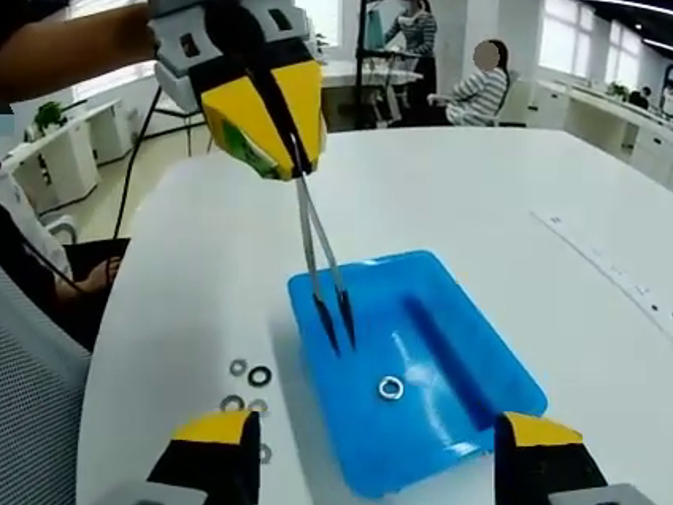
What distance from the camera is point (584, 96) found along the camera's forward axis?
2241mm

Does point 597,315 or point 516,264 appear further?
point 516,264

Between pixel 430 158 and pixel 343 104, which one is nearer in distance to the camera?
pixel 430 158

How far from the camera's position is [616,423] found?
16.7 cm

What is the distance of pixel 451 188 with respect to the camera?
1.640 ft

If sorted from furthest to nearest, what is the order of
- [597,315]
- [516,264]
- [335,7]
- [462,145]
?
1. [335,7]
2. [462,145]
3. [516,264]
4. [597,315]

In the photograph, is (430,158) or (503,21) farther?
(503,21)

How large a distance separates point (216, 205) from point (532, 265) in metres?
0.438

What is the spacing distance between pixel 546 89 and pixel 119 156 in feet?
15.217

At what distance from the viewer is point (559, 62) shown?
3.597 m

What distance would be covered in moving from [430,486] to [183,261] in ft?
1.128

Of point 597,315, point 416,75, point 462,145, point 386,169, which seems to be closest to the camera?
point 597,315

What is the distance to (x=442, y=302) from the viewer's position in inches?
10.13

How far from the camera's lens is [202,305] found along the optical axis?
0.310 metres

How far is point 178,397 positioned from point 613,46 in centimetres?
689.3

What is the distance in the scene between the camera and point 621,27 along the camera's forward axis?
126.28 inches

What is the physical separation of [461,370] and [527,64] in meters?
4.643

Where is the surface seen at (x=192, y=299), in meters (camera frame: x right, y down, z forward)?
(-0.148, 0.046, 0.318)

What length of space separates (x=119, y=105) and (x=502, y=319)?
4346mm

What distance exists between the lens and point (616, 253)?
34.2cm

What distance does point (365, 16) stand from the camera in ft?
5.113

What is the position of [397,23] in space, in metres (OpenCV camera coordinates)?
(0.302, -1.329, 1.584)

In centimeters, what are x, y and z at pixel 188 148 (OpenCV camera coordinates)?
(-156.1, -107.1, 312.9)
